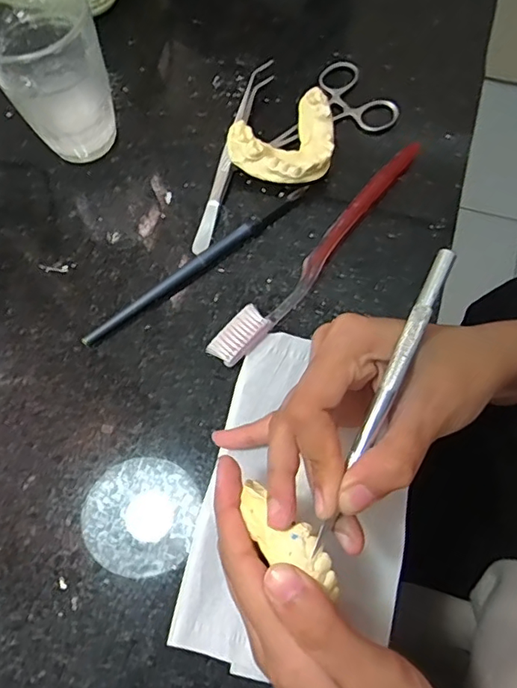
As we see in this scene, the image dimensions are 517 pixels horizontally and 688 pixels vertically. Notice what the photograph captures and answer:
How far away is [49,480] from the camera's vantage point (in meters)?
0.294

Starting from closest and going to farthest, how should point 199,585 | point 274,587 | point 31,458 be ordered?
point 274,587 → point 199,585 → point 31,458

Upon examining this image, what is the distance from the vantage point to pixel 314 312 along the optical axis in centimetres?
32.1

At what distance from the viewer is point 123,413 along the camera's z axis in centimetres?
30.3

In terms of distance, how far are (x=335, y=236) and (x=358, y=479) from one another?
17.0 centimetres

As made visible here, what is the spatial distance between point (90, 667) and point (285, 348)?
0.191m

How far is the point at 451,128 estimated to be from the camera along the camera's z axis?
0.363 metres

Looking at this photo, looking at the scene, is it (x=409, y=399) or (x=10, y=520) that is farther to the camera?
(x=10, y=520)

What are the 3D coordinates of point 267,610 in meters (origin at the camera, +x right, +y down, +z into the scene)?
(0.004, 0.103, 0.207)

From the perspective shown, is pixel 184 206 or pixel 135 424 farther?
pixel 184 206

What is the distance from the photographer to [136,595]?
272 millimetres

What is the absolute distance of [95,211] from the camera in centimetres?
35.1

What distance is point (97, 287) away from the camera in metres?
0.332

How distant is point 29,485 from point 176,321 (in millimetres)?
122

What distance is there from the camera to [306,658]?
197 millimetres

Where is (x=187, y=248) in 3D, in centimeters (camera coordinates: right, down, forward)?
(-4.5, -6.0, 33.9)

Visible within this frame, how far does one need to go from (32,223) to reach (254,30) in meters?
0.228

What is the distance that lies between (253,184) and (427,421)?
0.202m

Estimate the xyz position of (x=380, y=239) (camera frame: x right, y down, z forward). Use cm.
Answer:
(7.7, -6.6, 33.8)

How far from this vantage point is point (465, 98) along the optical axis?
14.55 inches

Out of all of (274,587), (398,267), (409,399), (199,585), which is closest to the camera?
(274,587)

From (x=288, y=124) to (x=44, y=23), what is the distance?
0.527 ft

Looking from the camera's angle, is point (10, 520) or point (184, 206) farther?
point (184, 206)
